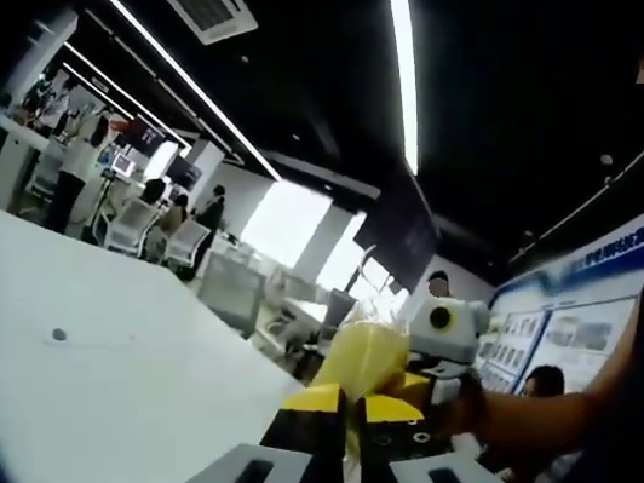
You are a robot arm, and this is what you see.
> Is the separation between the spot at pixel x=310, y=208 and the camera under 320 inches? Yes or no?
Yes.
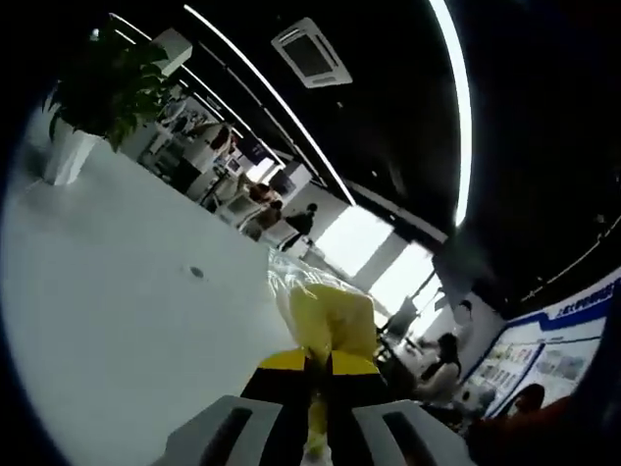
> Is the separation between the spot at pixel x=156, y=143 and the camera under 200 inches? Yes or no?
Yes.
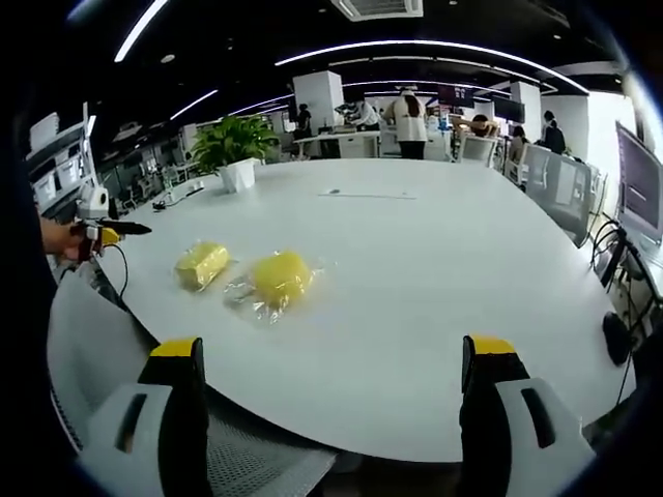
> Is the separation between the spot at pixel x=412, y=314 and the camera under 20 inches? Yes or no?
Yes.
